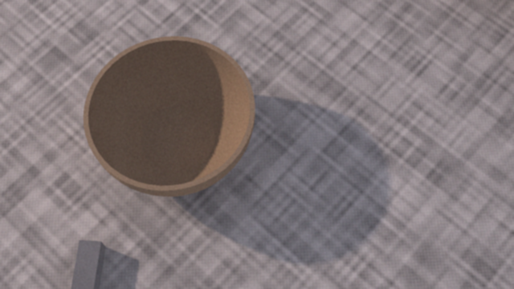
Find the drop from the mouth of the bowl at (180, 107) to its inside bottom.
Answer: 34mm
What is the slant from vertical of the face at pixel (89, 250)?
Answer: 90 deg
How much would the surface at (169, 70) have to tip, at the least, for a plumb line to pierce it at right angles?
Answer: 55 deg
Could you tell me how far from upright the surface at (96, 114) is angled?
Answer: 12 deg
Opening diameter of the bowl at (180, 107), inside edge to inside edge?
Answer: 79mm
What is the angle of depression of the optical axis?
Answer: 66 deg
